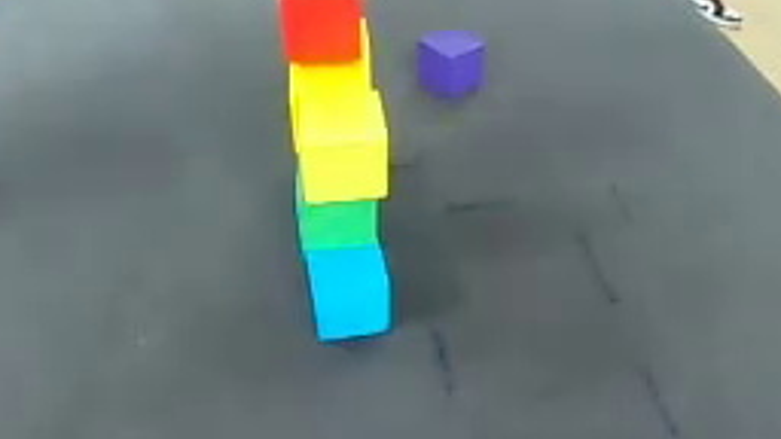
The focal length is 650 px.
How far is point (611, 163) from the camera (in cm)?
34.7
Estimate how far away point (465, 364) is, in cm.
26.0
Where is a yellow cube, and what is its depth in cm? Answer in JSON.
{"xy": [337, 129], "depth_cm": 21.9}
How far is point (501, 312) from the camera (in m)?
0.278
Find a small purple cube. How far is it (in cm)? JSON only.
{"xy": [446, 53], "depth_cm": 37.6}
